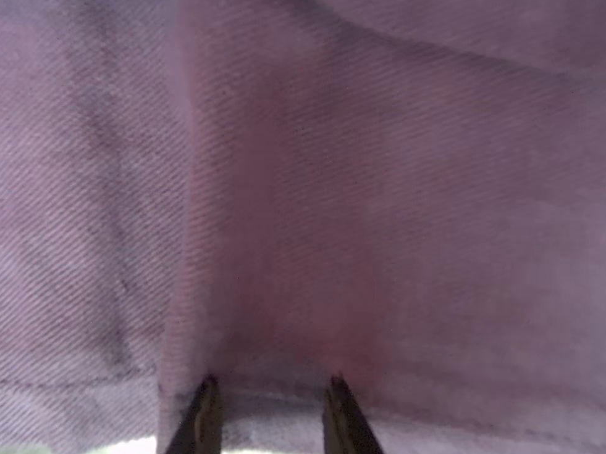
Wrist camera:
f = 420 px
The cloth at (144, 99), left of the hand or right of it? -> Left
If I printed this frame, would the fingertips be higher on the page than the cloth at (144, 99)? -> No
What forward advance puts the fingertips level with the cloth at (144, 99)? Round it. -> 3 centimeters
